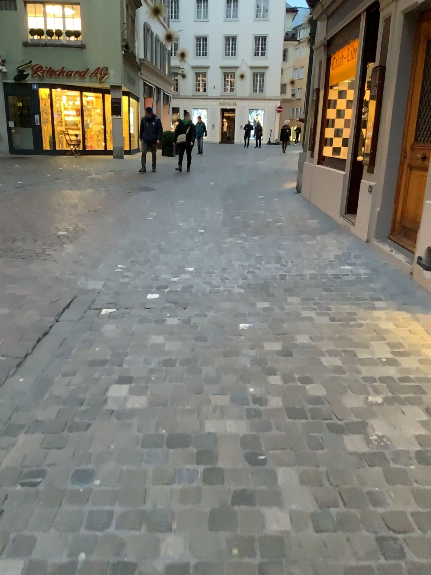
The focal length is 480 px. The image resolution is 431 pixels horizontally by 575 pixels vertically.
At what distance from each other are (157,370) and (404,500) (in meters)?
1.37

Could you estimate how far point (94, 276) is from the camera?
4.14 m

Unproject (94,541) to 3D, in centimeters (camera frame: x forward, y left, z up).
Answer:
(152, 38, -83)

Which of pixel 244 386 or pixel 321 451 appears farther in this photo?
pixel 244 386

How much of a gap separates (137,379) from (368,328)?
153cm

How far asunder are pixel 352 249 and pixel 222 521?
376 cm

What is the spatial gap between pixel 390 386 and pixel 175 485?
1.23 metres

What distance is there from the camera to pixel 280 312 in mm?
3375

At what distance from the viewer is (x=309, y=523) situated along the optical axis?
1.59 m

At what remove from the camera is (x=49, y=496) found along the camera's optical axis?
5.62 feet

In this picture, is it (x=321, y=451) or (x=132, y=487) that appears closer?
(x=132, y=487)

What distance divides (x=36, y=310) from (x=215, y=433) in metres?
1.90

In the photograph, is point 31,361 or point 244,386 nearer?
point 244,386

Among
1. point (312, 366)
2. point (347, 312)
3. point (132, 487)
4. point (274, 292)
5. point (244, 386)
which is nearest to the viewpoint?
point (132, 487)

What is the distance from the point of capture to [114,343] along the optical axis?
292 cm

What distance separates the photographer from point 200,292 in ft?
12.4

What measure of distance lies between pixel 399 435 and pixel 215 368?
1.00 metres

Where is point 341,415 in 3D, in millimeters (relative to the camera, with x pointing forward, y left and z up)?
(2172, -576, -611)

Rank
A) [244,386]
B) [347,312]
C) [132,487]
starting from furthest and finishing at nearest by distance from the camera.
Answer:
[347,312] → [244,386] → [132,487]

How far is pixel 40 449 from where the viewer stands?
6.47ft

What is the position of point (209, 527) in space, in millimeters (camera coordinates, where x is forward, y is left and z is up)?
(1574, 19, -813)

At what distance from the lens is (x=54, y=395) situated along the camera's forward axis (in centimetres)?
236

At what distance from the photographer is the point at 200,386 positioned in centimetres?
244
